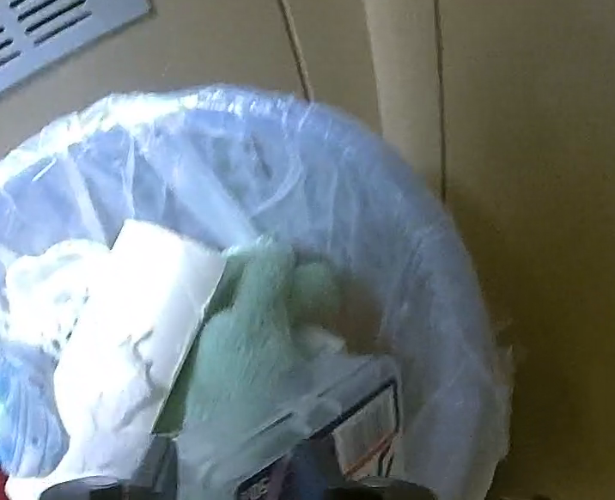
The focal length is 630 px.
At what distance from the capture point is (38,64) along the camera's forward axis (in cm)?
27.3

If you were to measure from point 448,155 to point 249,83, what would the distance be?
11.2 cm

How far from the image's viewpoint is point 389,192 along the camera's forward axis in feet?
0.769

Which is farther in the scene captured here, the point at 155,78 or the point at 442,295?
the point at 155,78

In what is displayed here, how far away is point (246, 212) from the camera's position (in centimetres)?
30.1

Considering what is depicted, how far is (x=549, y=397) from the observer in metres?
0.319

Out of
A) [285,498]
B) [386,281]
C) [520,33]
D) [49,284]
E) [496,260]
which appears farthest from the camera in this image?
[496,260]

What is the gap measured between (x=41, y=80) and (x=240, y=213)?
4.54 inches

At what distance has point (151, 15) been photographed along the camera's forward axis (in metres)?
0.284

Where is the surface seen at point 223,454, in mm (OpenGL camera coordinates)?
(-17, -42, -126)

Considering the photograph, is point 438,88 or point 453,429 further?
point 438,88

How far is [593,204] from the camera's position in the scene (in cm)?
21.3

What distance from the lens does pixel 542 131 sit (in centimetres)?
22.6

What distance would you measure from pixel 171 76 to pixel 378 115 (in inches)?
5.63

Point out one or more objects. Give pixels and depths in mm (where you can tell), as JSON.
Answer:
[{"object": "clear plastic floss-pick box", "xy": [363, 420]}, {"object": "blue basket bin", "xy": [449, 265], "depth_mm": 214}, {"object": "green cloth", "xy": [258, 326]}]

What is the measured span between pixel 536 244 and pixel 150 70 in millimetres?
200

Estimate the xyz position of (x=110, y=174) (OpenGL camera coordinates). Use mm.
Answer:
(-91, 36, -290)

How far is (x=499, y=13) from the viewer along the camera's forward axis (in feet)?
0.704
